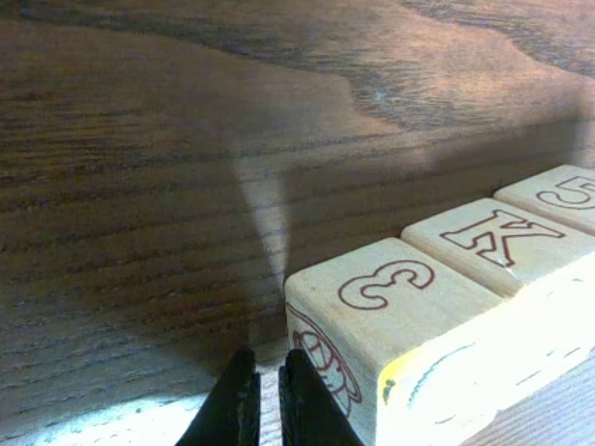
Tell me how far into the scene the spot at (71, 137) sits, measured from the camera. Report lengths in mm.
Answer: 64
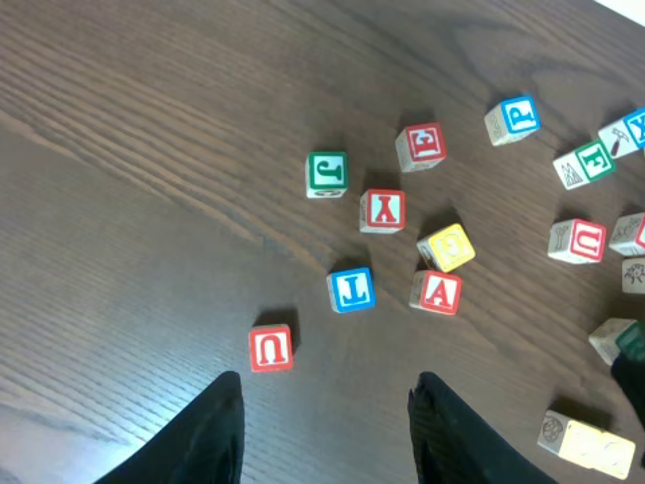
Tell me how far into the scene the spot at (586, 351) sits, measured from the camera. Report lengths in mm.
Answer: 379
